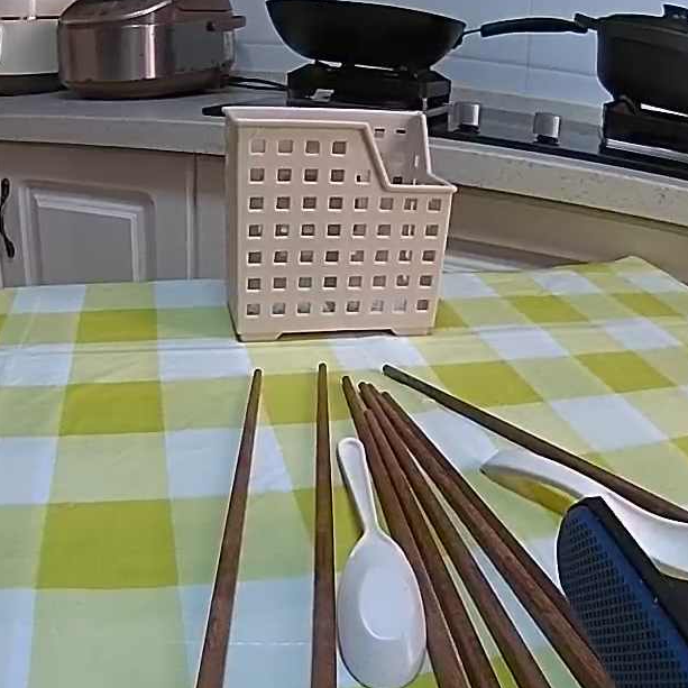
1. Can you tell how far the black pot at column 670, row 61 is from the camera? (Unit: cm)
Roughly 74.6cm.
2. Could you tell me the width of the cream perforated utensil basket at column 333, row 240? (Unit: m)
That'd be about 0.148m.
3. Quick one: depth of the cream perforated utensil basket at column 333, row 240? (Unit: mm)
442mm.
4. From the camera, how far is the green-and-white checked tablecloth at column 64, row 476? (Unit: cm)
31.5cm, roughly.
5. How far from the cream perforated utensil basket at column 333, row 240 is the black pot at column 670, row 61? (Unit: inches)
It's about 25.0in.
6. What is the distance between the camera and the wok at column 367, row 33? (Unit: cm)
Depth: 89.6cm.
